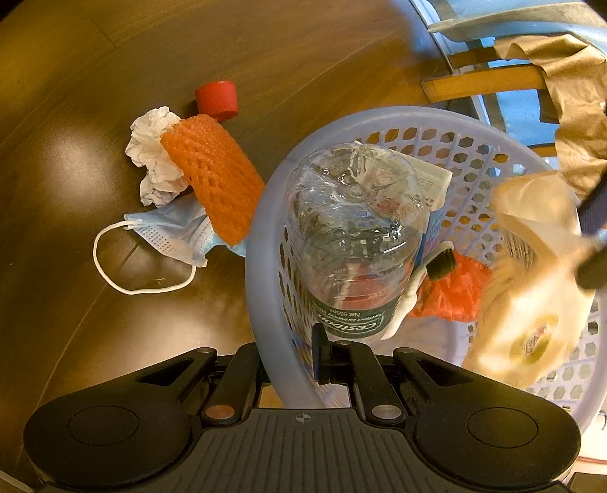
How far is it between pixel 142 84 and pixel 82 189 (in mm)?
95

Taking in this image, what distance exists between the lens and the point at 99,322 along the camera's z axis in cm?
16.1

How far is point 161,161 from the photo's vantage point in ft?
0.541

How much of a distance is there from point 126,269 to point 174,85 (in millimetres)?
153

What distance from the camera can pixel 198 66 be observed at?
0.188 meters

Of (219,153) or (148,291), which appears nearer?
(219,153)

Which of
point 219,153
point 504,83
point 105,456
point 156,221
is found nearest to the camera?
point 105,456

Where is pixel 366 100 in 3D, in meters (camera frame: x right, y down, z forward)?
(0.084, -0.221, 0.326)

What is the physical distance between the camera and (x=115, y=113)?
153 mm

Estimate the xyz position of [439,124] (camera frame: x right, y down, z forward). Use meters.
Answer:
(0.073, -0.076, 0.126)

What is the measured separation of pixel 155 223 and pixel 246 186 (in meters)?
0.071

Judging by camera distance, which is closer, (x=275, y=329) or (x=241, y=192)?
(x=275, y=329)

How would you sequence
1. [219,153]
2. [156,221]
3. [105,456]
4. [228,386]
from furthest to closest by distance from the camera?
[156,221] → [219,153] → [228,386] → [105,456]

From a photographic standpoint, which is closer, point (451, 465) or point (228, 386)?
point (451, 465)

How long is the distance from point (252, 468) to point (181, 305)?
0.610ft

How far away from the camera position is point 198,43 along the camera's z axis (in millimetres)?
182

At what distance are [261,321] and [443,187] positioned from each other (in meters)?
0.106

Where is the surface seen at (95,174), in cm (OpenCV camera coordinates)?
(-14.8, -6.4, 15.2)

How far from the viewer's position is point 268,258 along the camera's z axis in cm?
9.1

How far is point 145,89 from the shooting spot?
0.163 metres

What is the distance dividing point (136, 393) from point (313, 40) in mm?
373

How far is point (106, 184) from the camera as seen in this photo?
0.158 metres

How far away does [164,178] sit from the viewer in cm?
17.0
